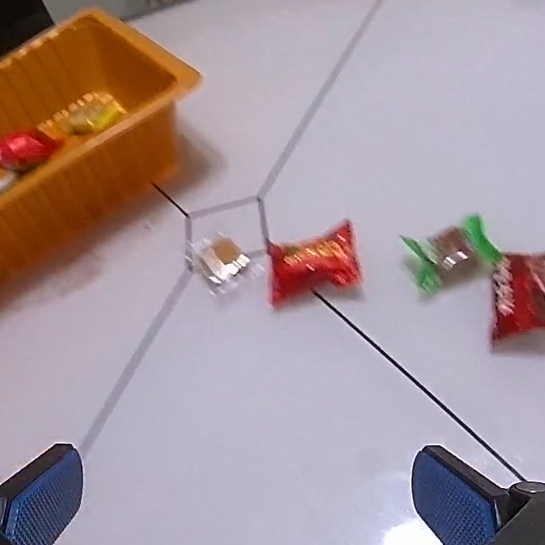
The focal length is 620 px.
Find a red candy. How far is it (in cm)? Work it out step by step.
Position in the image: (329, 259)
Edge pixels: (271, 273), (355, 252)
Size in the image = √((355 − 271)² + (273 − 252)²) = 87 px
Physical size ≈ 4.2 cm
Depth = focal length × physical size / size in the image = 620 × 4.2 / 87 = 29.9 cm
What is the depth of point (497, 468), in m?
0.229
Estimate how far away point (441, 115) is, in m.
0.369
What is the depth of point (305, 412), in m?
0.270
